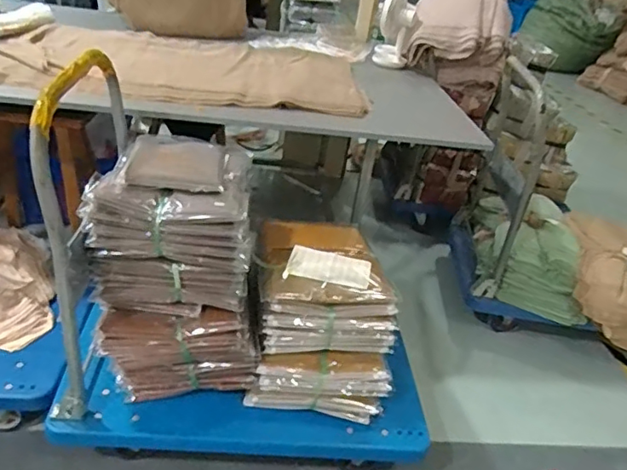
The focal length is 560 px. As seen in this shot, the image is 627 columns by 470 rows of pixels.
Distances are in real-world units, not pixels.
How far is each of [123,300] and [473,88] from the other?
4.796 feet

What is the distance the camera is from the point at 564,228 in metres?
1.825

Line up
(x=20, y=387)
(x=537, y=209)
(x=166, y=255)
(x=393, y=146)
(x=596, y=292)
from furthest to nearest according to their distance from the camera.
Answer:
1. (x=393, y=146)
2. (x=537, y=209)
3. (x=596, y=292)
4. (x=20, y=387)
5. (x=166, y=255)

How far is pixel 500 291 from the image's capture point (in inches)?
69.72

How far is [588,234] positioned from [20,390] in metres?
1.769

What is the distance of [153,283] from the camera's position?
1145 mm

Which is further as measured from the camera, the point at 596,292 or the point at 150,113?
the point at 596,292

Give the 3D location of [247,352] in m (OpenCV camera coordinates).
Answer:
(-0.146, 0.259, 1.227)

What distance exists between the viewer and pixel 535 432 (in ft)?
5.070

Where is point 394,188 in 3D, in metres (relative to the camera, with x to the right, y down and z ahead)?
(0.358, -0.205, 2.467)

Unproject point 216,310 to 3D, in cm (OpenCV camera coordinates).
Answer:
(-20.8, 16.2, 119.3)

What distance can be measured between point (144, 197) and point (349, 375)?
60.1cm

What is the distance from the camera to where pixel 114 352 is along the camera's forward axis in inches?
47.71

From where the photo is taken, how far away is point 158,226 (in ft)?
3.556

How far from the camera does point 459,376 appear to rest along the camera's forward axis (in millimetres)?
1722

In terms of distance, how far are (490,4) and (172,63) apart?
113.0cm

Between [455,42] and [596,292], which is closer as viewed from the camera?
[596,292]

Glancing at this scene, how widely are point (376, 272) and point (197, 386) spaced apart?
1.640 ft

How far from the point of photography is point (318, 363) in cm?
128.8

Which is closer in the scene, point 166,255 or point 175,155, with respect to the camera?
point 166,255

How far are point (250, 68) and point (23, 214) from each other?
1.047 m

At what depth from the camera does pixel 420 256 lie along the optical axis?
222.6 cm

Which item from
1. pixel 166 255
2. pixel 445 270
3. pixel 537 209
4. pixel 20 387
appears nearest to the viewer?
pixel 166 255
